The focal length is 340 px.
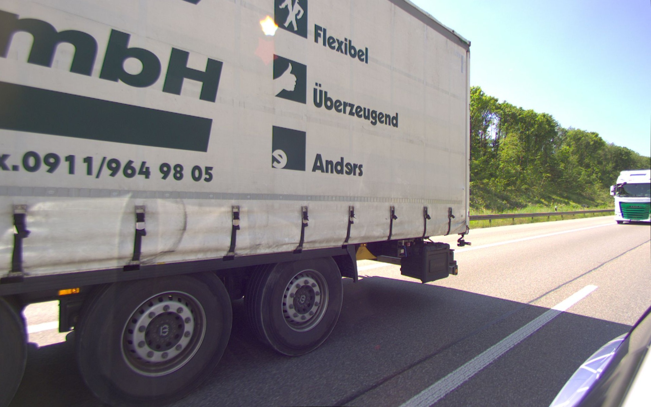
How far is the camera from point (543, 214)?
28.5 m

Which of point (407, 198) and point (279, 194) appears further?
point (407, 198)

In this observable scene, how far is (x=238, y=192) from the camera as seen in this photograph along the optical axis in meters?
2.66

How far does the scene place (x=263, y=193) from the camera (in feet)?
9.22

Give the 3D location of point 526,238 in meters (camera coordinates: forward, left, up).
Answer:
(13.87, -8.44, -1.53)

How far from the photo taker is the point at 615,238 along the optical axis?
13897 millimetres

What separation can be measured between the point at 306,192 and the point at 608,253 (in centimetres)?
1100

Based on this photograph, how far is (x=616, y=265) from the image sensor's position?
7.85 meters

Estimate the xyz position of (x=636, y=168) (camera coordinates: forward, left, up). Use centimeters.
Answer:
(2595, -2431, 229)

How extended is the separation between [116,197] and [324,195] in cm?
192

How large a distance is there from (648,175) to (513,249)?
2195 cm

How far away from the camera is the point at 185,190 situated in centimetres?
241

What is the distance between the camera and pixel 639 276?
678 cm

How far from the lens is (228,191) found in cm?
263

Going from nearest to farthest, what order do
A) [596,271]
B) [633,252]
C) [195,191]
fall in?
1. [195,191]
2. [596,271]
3. [633,252]

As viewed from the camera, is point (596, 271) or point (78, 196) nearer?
point (78, 196)

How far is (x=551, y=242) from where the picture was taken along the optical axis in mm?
12464

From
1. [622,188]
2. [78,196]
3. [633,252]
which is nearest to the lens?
[78,196]

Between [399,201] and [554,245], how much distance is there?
10393 mm

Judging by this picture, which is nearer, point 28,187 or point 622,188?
point 28,187

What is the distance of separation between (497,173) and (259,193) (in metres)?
85.7

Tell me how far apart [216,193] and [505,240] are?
1329 cm

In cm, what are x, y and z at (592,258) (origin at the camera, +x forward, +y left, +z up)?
(894, -720, -151)
